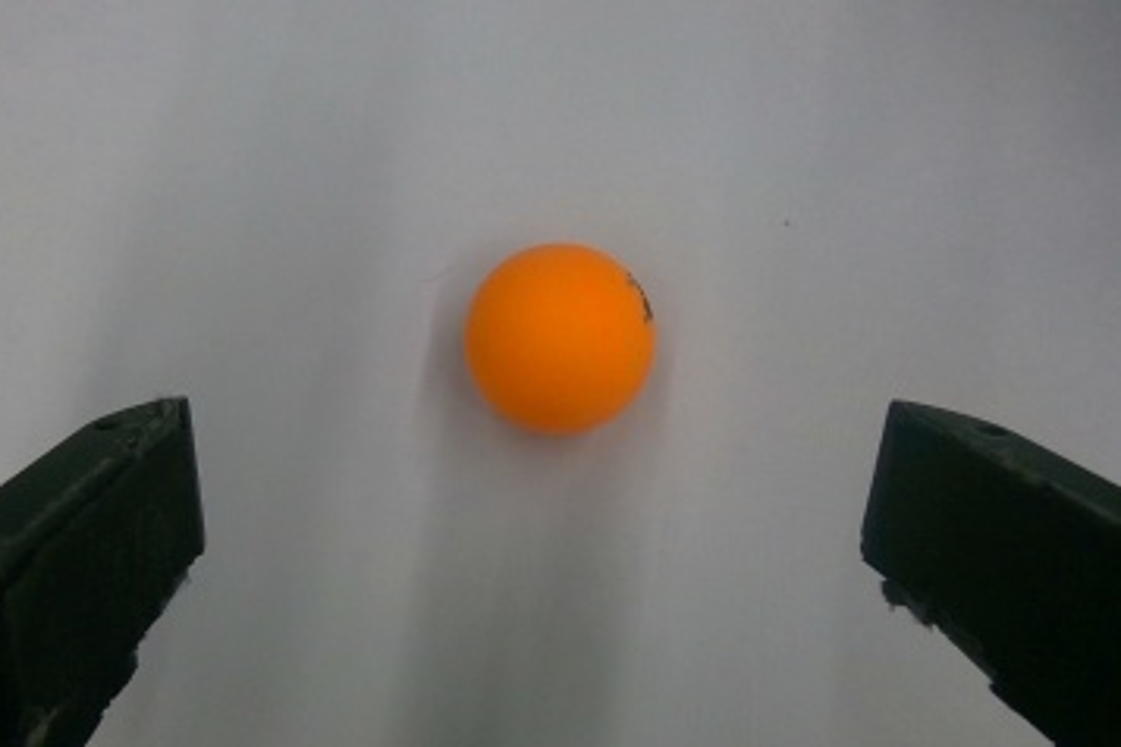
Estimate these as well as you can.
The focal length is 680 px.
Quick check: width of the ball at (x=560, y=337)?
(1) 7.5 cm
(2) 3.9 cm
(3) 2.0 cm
2
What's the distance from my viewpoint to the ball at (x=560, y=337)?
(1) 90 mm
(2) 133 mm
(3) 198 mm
2
